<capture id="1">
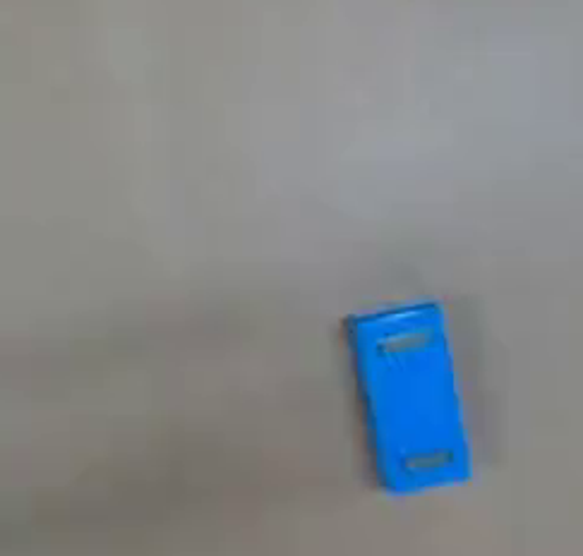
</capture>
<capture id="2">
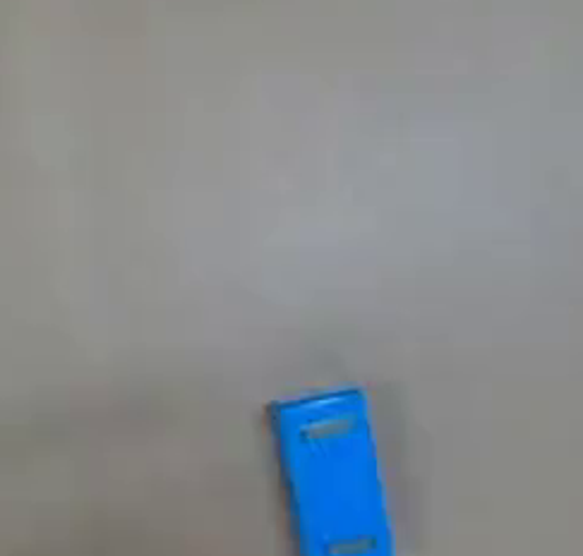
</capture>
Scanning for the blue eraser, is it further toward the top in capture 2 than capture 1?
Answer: no
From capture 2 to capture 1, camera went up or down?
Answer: down
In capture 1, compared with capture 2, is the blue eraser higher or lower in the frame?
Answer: higher
